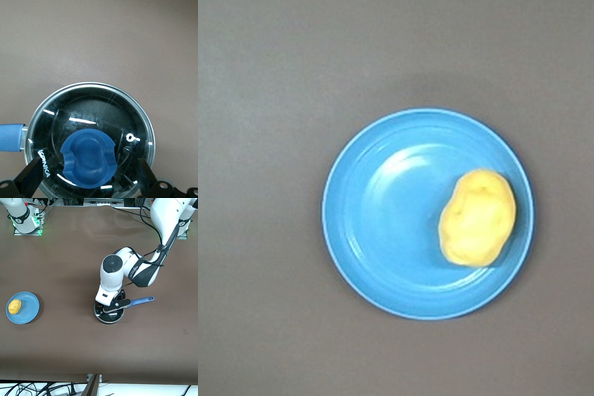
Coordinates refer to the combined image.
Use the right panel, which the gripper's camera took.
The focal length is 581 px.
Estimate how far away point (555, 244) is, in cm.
56.5
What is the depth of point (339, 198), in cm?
55.5
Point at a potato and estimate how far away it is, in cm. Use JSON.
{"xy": [478, 214], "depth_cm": 51.6}
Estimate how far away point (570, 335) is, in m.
0.576
